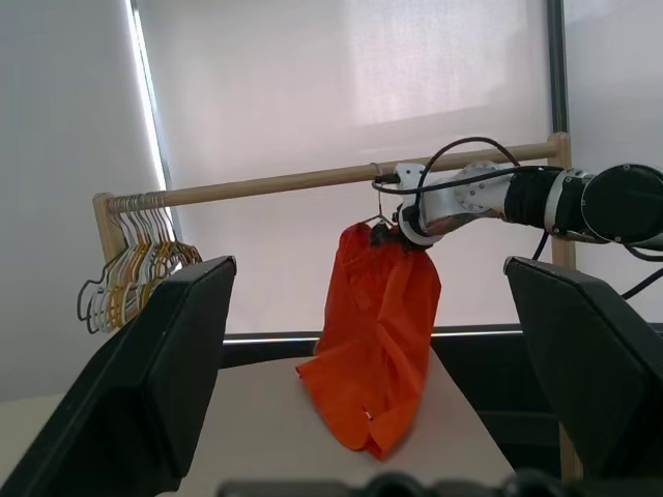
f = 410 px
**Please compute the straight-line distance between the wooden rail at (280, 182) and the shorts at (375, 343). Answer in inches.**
13.4

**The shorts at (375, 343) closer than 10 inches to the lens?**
No

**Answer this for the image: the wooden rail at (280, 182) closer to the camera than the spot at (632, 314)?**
No

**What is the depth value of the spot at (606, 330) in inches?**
2.7

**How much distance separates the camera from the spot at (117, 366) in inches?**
2.5

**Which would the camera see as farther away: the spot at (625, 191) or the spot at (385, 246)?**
spot at (385, 246)

